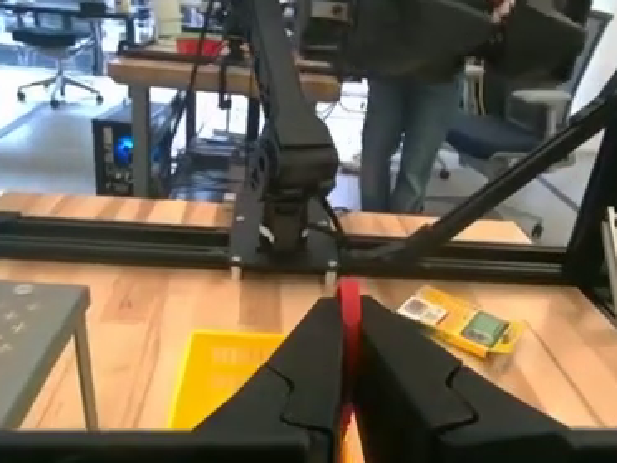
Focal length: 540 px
Please identify which of pixel 204,268 and pixel 38,166 is nearest the camera. Pixel 204,268.
Pick the farther one: pixel 498,136 or pixel 413,14. Pixel 498,136.
What's the camera depth reading for pixel 52,342? Measure in inches. 9.6 inches.
Find which of pixel 242,292 and pixel 511,244 lies farther from the camera. Pixel 511,244.
Measure the straight-line distance from pixel 52,342 to pixel 511,244. Measure in inches. 23.4 inches.
